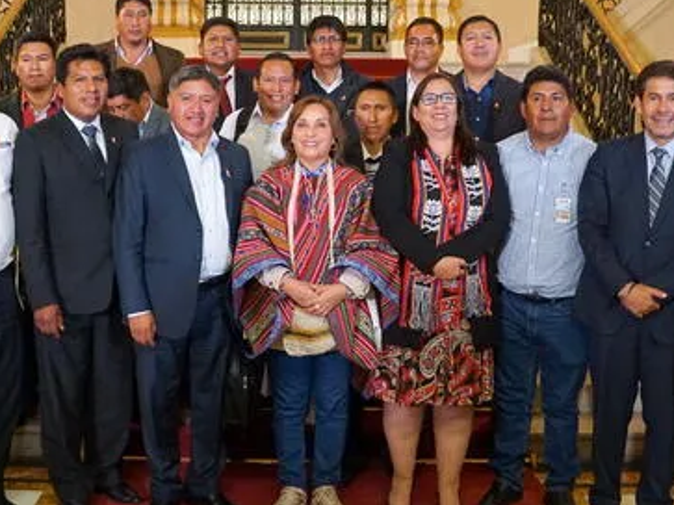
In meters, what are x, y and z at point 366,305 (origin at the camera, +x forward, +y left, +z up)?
(4.02, -0.11, -0.20)

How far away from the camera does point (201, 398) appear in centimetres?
407

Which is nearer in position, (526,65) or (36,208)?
(36,208)

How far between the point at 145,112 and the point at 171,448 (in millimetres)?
1509

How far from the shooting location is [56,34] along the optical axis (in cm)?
762

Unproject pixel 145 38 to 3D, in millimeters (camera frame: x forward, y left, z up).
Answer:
(5558, 1008, 1132)

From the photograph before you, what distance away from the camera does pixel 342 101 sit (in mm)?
5290

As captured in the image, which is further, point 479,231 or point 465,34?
point 465,34

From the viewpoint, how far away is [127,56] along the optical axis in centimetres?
558

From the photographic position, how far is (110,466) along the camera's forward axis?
4.25m

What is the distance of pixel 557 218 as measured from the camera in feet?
13.5

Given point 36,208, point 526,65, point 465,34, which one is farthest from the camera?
point 526,65

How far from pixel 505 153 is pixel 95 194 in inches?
62.6

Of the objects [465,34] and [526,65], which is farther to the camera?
[526,65]

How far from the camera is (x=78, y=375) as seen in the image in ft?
13.2

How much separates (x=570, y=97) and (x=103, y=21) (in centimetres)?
700

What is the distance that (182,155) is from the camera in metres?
3.92

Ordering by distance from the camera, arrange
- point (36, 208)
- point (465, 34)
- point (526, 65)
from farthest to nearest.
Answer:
point (526, 65), point (465, 34), point (36, 208)

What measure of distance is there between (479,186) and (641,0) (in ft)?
17.9

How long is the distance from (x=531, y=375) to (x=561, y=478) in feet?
1.36

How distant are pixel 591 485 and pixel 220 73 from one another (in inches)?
105

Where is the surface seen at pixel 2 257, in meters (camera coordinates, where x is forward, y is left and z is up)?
(3.86, 1.24, -0.02)

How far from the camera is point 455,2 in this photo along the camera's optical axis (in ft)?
33.3
